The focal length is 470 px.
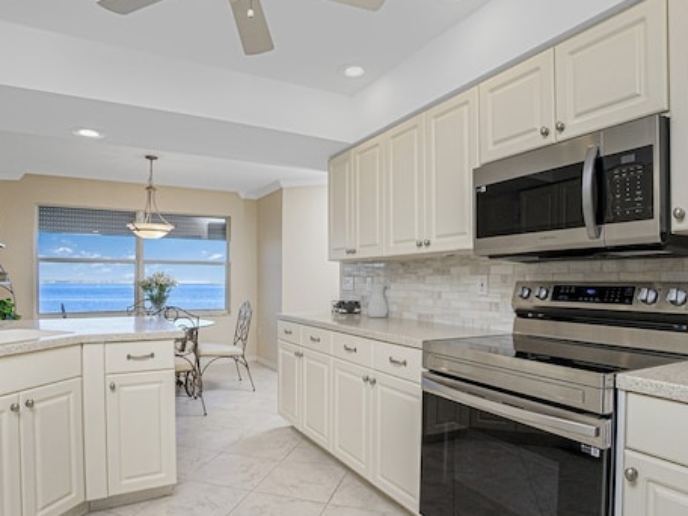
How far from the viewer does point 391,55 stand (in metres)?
2.68

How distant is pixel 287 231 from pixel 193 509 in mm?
3861

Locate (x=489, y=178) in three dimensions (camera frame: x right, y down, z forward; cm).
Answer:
(66, -36, 218)

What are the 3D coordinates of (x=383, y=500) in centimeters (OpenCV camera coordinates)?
(22, 132, 250)

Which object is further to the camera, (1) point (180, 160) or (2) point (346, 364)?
(1) point (180, 160)

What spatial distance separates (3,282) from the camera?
4.63 metres

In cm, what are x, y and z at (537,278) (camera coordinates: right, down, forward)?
(95, 10, 232)

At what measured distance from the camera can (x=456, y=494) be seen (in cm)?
184

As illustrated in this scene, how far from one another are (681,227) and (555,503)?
38.1 inches

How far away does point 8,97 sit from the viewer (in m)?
2.40

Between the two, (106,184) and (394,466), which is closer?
(394,466)

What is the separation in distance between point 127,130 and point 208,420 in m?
2.37

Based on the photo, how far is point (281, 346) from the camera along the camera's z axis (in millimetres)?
3644

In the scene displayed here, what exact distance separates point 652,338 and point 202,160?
4331 millimetres

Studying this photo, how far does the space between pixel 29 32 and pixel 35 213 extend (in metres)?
3.87

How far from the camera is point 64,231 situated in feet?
18.8

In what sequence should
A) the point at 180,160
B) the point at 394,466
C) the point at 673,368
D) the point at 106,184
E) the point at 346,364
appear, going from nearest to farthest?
the point at 673,368
the point at 394,466
the point at 346,364
the point at 180,160
the point at 106,184

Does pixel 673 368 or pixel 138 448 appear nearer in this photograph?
pixel 673 368

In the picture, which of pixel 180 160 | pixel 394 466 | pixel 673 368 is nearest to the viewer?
pixel 673 368

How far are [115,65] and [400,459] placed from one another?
99.8 inches

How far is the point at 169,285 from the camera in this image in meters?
5.15

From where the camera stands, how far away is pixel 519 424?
1.59 metres

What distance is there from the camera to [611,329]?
1885 mm
